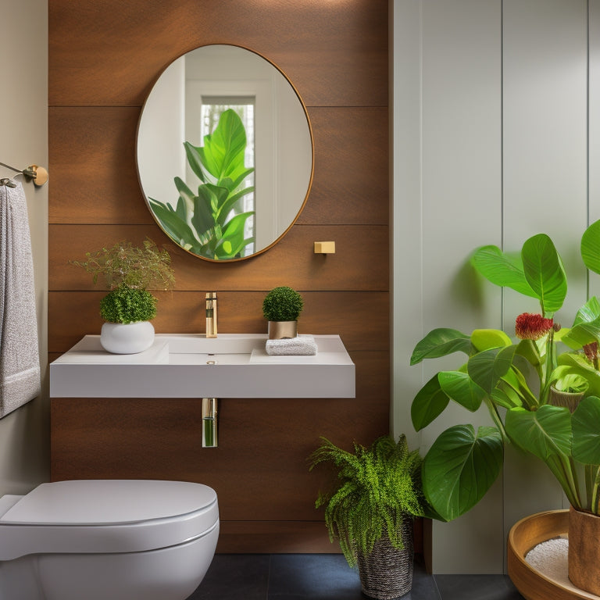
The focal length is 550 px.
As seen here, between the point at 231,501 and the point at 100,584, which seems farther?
the point at 231,501

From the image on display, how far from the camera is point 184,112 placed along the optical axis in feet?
6.43

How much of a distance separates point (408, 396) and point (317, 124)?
1.02 m

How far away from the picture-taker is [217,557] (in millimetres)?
2010

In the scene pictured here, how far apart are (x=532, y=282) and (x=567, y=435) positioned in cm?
45

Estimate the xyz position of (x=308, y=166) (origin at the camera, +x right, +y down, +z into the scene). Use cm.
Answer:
(3, -48, 198)

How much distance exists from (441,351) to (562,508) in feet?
2.53

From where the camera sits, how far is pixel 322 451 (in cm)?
196

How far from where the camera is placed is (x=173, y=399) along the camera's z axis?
1.99m

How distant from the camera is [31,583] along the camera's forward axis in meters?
1.44

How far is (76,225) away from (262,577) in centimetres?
140

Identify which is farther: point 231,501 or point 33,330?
point 231,501

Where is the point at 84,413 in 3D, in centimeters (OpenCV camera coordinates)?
(-78, 41, 200)

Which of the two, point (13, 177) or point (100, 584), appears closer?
point (100, 584)

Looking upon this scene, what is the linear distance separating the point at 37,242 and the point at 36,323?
1.12ft

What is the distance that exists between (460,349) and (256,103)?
111cm

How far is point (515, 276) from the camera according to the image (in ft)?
5.65

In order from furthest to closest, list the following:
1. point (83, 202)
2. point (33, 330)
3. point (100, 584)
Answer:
point (83, 202) > point (33, 330) > point (100, 584)

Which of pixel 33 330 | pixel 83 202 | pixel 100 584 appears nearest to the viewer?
pixel 100 584

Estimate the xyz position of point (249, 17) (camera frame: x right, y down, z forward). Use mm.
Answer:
(-181, -1013, 1977)

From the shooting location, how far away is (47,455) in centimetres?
202

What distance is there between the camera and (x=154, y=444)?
6.58 ft

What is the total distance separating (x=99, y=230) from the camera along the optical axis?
2002 mm
